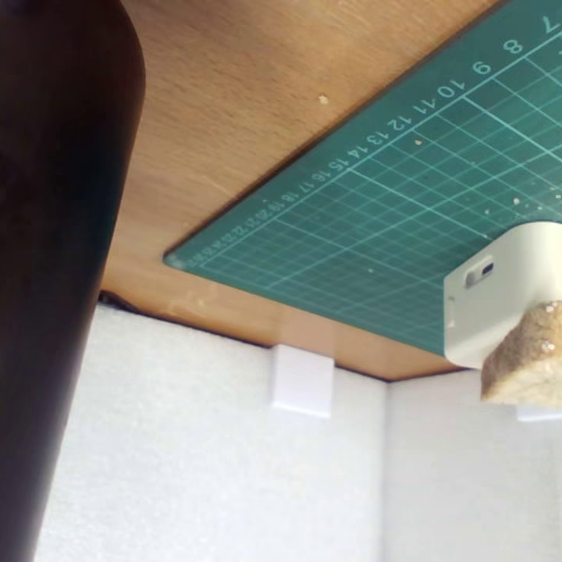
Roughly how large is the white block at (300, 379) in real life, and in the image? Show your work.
True span ~ 6.8 cm
Opposite edges: (298, 412), (303, 351)
Span in the image = sqrt((303 - 298)**2 + (412 - 351)**2) = 61 px
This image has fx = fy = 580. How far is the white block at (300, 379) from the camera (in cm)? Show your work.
Distance = focal length * true span / span in the image = 580 * 6.8 / 61 = 64.7 cm
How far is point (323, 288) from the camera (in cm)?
46.7
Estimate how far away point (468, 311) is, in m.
0.379
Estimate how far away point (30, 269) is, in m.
0.147
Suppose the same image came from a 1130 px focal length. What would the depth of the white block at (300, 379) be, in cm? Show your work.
Distance = focal length * true span / span in the image = 1130 * 6.8 / 61 = 126.0 cm
